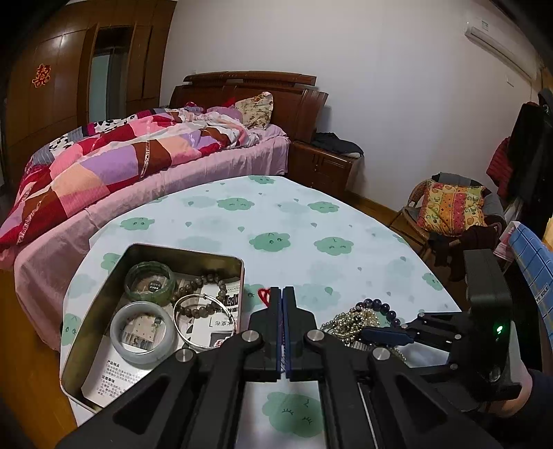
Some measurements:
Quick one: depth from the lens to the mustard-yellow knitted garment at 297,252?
No mustard-yellow knitted garment visible.
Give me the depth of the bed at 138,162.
Roughly 28 inches.
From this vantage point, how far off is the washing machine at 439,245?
Not found.
